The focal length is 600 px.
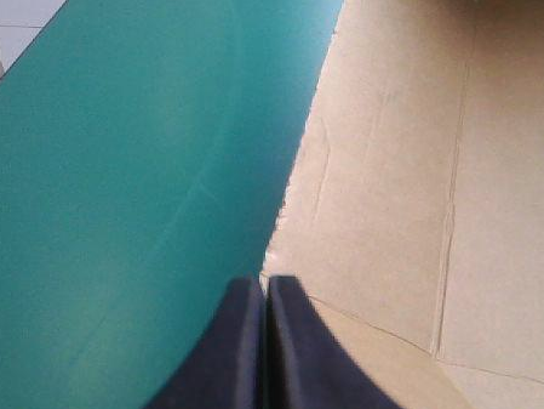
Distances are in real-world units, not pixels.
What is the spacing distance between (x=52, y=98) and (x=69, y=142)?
0.201ft

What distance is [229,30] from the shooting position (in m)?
0.539

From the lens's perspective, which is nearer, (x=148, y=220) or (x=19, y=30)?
(x=148, y=220)

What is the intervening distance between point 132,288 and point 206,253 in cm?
4.7

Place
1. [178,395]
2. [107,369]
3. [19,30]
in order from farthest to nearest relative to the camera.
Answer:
[19,30] > [107,369] > [178,395]

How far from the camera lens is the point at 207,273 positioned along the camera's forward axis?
0.346 m

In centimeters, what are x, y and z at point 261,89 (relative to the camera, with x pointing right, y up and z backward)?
(-0.9, 9.2, -47.4)

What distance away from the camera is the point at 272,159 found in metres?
0.415

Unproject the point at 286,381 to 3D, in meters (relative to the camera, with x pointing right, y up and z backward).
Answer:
(0.002, -0.024, -0.083)

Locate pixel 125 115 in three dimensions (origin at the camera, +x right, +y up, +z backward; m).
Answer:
(-0.112, 0.068, -0.451)

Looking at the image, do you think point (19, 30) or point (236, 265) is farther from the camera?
point (19, 30)

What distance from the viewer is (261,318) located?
0.331 feet

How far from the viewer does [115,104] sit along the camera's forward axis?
18.11 inches

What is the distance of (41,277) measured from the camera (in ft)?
1.130

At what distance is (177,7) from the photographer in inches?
22.43

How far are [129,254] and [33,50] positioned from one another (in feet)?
0.861

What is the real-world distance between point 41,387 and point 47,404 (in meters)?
0.010

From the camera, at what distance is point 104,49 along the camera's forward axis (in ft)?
1.703

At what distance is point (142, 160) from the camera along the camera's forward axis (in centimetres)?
41.4

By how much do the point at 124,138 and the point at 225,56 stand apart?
13.1 cm

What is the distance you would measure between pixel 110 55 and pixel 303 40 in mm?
169

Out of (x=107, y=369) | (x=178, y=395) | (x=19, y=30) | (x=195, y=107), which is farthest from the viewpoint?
(x=19, y=30)

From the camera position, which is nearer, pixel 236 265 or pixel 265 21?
pixel 236 265
